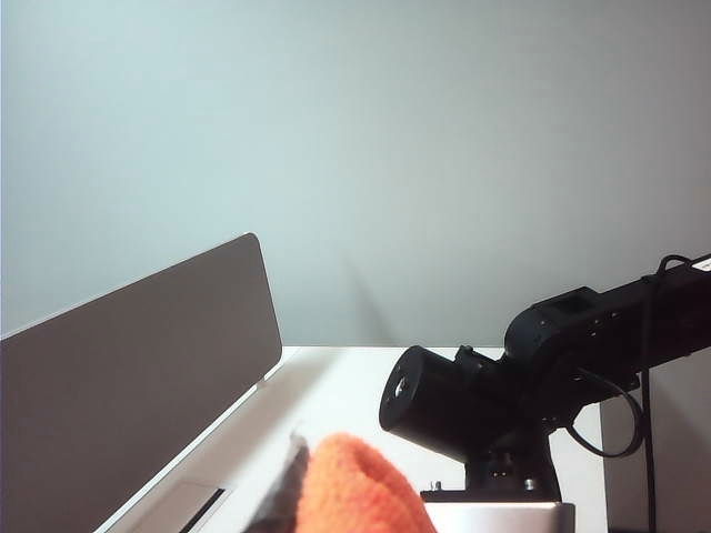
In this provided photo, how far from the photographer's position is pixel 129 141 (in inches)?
60.38

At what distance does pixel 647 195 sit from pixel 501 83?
41.6 cm

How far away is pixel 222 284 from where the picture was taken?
1.021 meters

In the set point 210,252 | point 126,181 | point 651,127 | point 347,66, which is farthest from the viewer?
point 126,181

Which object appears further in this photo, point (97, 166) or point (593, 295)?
point (97, 166)

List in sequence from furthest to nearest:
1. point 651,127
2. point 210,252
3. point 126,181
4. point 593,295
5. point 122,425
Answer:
point 126,181 > point 651,127 > point 210,252 > point 122,425 > point 593,295

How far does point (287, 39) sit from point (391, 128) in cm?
34.2

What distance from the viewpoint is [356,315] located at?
1.524 m

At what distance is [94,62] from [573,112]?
4.306ft

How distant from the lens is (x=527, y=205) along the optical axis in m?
1.243

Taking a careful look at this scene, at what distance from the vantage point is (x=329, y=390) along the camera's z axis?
3.554ft

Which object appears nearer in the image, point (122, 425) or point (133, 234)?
point (122, 425)

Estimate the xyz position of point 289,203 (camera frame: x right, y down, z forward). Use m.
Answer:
(-0.218, -0.185, 1.453)

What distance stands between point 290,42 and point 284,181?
1.180 ft

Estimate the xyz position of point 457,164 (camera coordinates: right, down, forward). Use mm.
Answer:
(230, -257, 1258)

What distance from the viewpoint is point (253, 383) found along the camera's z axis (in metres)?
1.115

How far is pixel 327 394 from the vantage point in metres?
1.068

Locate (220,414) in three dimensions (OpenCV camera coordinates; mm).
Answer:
(-289, 294, 1011)

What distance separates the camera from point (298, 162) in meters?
1.395

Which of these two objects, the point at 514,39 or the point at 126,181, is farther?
the point at 126,181

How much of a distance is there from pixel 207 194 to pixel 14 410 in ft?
3.157

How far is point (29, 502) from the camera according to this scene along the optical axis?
2.144 ft

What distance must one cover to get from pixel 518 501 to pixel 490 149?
103.5 centimetres
